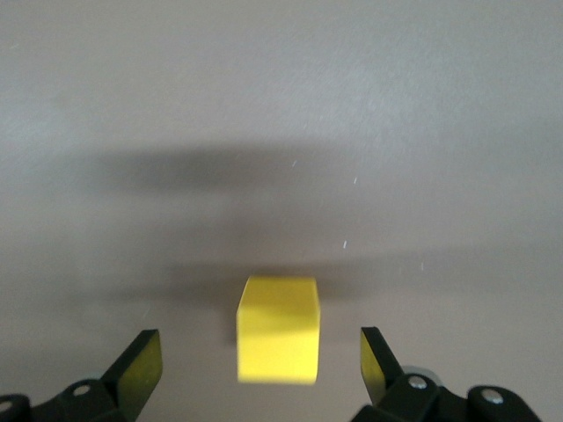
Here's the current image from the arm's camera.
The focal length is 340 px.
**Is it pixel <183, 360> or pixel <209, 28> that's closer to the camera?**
Pixel <209, 28>.

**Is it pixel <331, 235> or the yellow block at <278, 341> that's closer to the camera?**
The yellow block at <278, 341>.

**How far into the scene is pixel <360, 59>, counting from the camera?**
Around 21.7 centimetres.

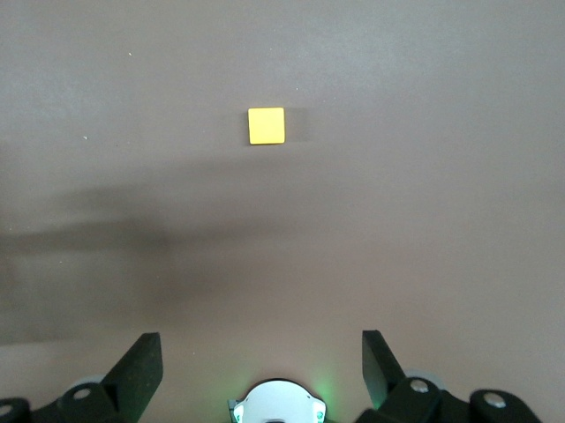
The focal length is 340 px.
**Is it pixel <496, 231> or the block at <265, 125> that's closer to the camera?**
The block at <265, 125>.

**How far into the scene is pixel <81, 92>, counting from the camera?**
Around 53.0 centimetres.

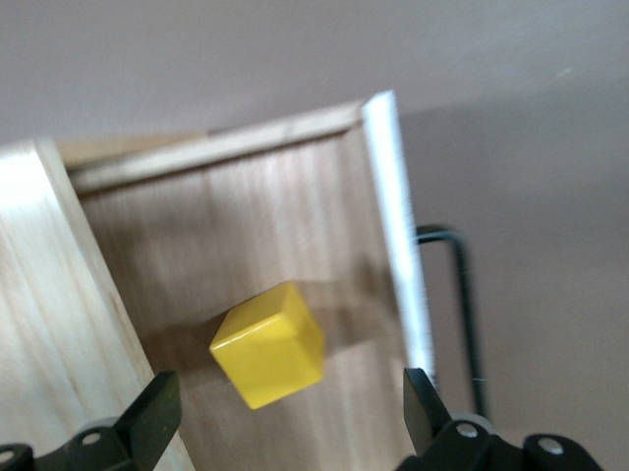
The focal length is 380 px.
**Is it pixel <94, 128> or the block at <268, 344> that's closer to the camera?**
The block at <268, 344>.

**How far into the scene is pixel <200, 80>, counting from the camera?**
Around 34.3 centimetres.

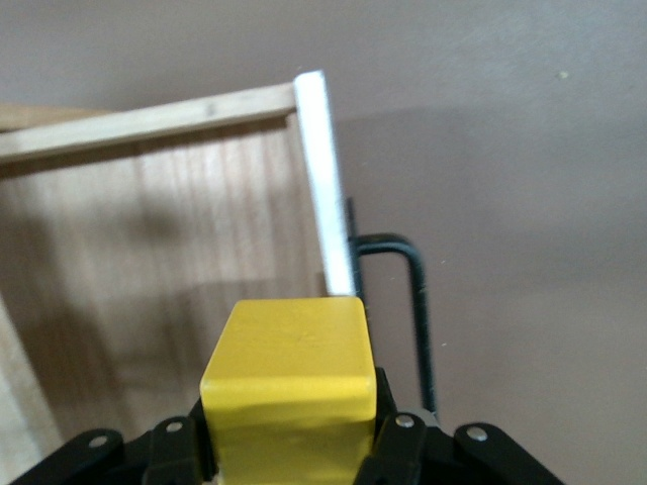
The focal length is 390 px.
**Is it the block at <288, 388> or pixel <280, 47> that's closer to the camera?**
The block at <288, 388>.

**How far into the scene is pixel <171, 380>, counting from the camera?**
Around 23.7 centimetres.

